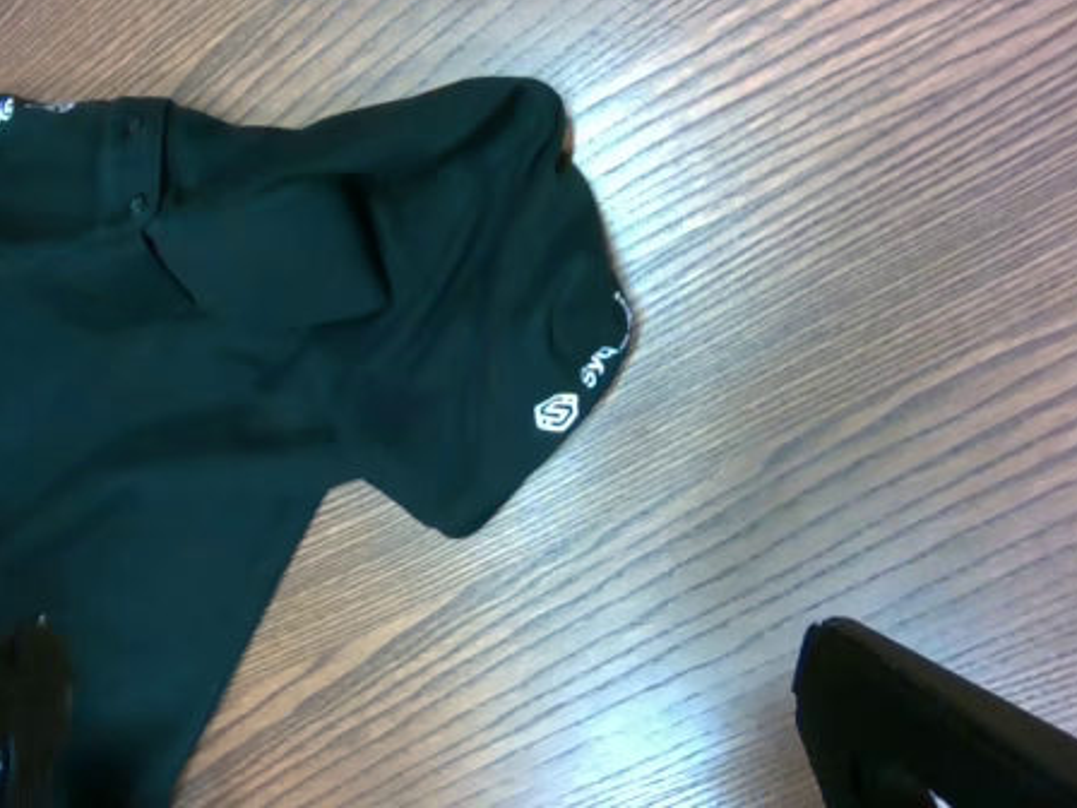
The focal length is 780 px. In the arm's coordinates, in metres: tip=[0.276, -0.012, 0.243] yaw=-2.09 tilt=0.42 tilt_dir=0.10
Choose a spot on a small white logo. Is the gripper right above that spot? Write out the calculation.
Small white logo: pixel (558, 410)
Going straight down, the gripper lands at: (574, 408)
Error right in the image ~ -0.007 m
Error up in the image ~ 0.000 m
Image right, in the arm's axes = (cos(yaw), sin(yaw)) = (cos(-2.09), sin(-2.09)) = (-0.496, -0.868)
Image up, in the arm's axes = (-sin(yaw), cos(yaw)) = (0.868, -0.496)
Move = error right * image right + error up * image up = -0.007 * (-0.496, -0.868) + 0.000 * (0.868, -0.496) = (0.003, 0.006) m
Target = tip + move = (0.276, -0.012) + (0.003, 0.006) = (0.279, -0.006) m
Length of the move = sqrt(0.003**2 + 0.006**2) = 0.007 m
Lined up (within 0.02 m)? 0.007 < 0.02, so yes
